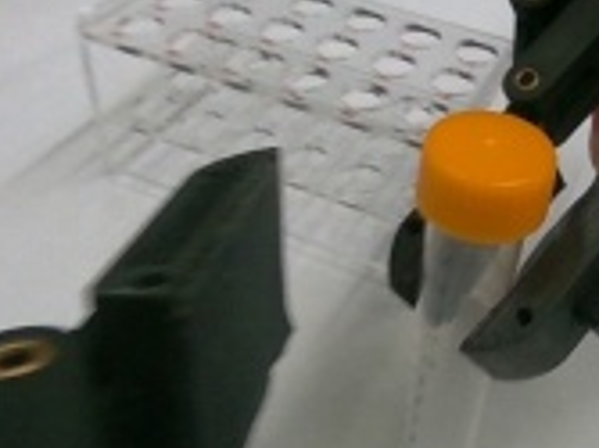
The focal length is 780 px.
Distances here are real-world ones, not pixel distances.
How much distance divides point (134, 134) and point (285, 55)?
96 millimetres

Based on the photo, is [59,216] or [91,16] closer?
[91,16]

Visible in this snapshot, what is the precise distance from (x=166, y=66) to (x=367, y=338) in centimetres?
12.3

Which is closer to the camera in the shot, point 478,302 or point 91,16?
point 478,302

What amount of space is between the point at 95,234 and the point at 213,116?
0.067 meters

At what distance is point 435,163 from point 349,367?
0.167 meters

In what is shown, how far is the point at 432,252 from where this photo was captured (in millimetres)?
128

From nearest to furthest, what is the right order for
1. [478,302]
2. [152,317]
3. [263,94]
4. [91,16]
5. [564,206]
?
1. [152,317]
2. [478,302]
3. [263,94]
4. [91,16]
5. [564,206]

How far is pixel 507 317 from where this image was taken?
129 mm

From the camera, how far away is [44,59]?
415 mm

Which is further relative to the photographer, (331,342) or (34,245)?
(34,245)

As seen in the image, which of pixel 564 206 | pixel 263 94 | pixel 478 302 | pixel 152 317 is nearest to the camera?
pixel 152 317

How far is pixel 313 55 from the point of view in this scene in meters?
0.291

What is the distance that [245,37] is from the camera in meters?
0.299

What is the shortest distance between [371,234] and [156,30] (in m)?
0.115

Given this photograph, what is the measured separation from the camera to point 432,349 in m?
0.141

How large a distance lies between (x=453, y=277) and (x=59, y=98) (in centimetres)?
30.4

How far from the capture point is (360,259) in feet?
1.016

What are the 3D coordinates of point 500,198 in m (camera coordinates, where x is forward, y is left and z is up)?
(0.114, -0.030, 0.004)

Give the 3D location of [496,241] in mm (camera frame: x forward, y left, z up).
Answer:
(118, -31, -3)

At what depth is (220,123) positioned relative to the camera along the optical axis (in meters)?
0.304

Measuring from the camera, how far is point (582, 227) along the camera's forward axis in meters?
0.129

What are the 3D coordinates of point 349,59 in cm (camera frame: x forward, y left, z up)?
(28.9, -1.9, 6.2)
